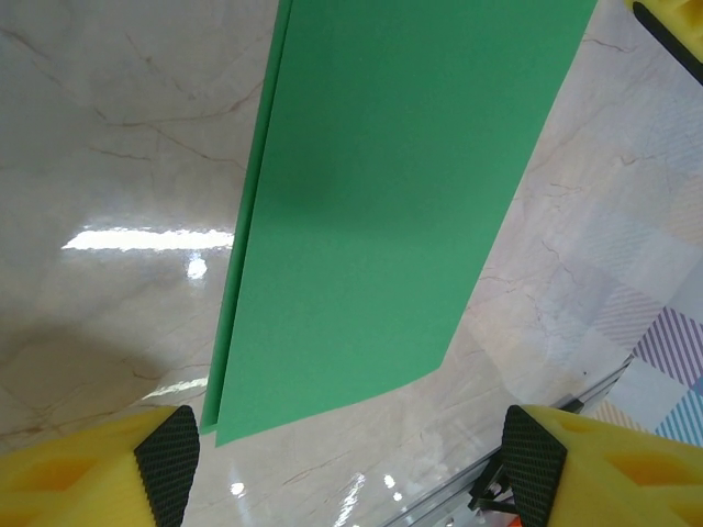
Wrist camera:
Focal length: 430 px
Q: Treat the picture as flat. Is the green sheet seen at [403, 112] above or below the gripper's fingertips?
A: The green sheet seen at [403, 112] appears above the gripper's fingertips in the picture.
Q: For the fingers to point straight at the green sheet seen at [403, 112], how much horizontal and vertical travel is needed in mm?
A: Jog 12 mm right and 61 mm up.
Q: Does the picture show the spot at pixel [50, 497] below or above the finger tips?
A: The spot at pixel [50, 497] appears below the finger tips in the picture.
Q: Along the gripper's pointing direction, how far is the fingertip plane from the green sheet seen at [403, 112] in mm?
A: 33 mm ahead.
